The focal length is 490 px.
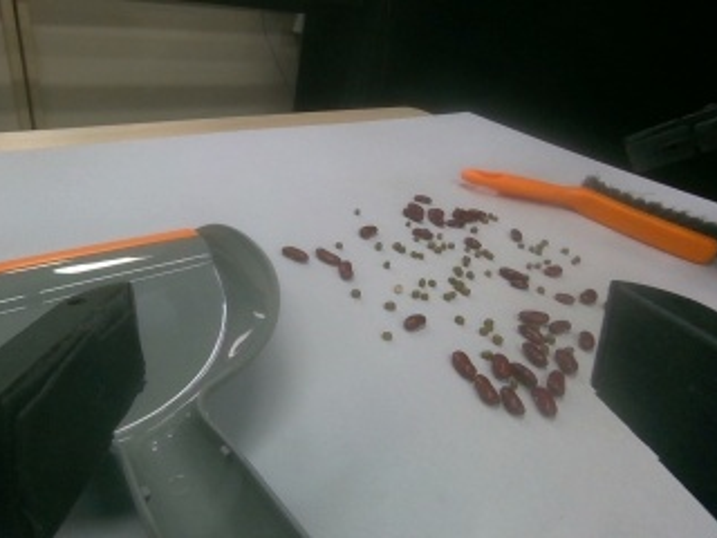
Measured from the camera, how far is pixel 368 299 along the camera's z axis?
0.269 meters

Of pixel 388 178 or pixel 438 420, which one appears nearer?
pixel 438 420

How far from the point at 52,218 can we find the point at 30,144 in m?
0.176

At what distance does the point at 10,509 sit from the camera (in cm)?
5.5

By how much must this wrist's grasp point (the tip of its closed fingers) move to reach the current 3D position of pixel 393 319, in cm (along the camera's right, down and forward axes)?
(1.8, 1.9, 14.4)

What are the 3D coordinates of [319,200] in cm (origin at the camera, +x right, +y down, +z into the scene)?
(-3.0, -5.2, 36.7)

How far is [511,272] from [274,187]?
18.3 cm

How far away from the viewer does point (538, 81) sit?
1044 mm

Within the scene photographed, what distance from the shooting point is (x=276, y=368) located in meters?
0.210

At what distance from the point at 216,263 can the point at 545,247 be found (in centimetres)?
24.3

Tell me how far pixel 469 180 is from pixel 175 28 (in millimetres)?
1298

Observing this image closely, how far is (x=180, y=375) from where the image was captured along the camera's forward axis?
19.3 cm

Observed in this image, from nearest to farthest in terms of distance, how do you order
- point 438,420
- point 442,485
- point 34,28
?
point 442,485
point 438,420
point 34,28

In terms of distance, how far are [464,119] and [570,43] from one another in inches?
18.40

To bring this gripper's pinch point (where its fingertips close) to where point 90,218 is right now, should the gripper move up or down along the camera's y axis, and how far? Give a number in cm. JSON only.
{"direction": "up", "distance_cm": 3.8}

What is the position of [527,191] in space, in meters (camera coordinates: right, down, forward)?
(0.150, -0.069, 0.447)

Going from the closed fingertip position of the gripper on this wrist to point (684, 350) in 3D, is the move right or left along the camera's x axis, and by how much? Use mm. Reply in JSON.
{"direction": "right", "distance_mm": 48}

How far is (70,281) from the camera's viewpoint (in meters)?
0.223

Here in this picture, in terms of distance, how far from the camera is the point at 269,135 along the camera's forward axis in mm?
469

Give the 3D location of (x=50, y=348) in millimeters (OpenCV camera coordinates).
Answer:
(-43, 11, 64)

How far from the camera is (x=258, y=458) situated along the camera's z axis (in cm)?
17.0

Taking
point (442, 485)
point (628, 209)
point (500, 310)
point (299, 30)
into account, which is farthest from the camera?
point (299, 30)

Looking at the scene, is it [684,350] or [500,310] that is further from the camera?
[500,310]

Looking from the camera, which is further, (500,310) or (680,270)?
(680,270)

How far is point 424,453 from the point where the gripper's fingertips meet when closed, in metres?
0.101

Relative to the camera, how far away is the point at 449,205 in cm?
40.7

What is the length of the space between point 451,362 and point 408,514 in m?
0.086
